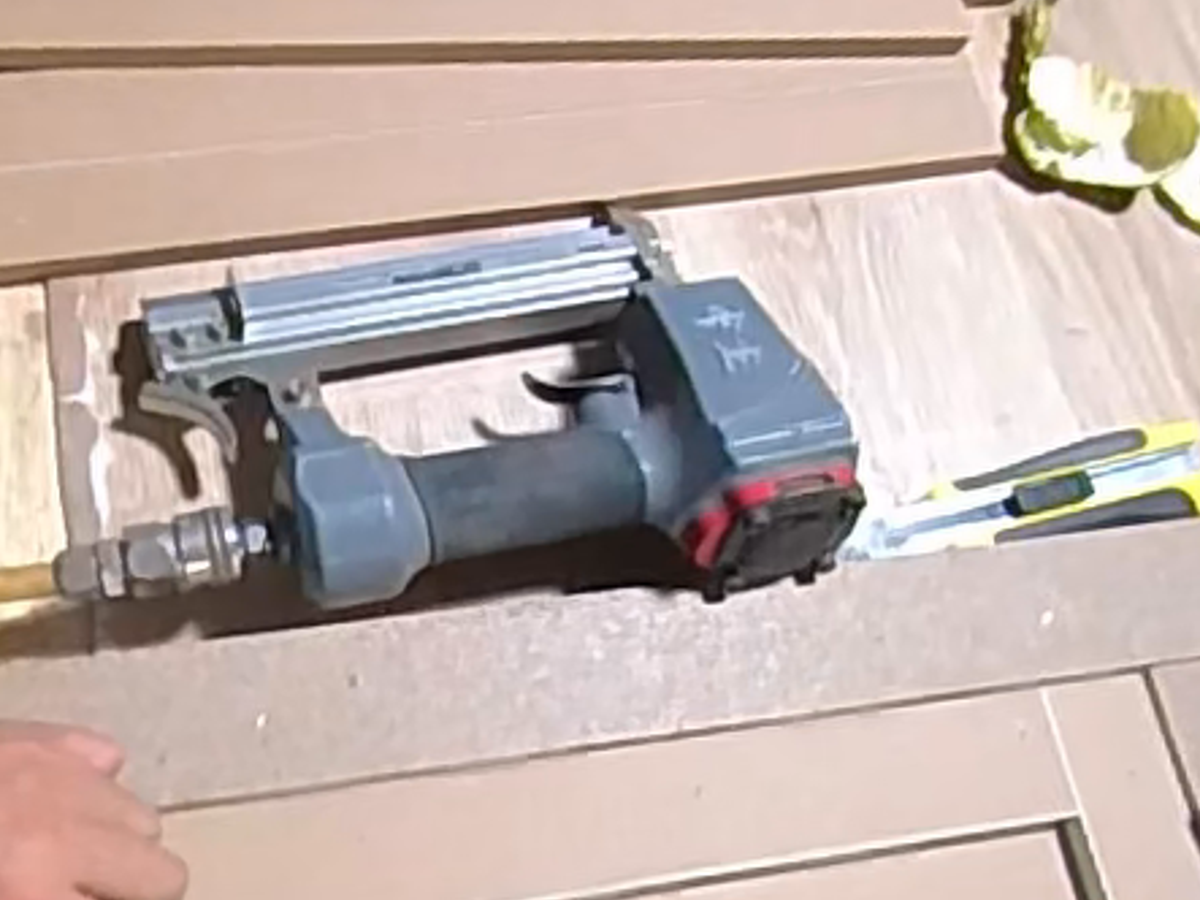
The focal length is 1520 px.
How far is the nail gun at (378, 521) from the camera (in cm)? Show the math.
Edge pixels: (65, 551), (863, 505)
True size ≈ 27.4 cm
Apparent size = sqrt((863 - 65)^2 + (551 - 505)^2) = 799 px
Distance = focal length * true size / apparent size = 1520 * 27.4 / 799 = 52.1 cm
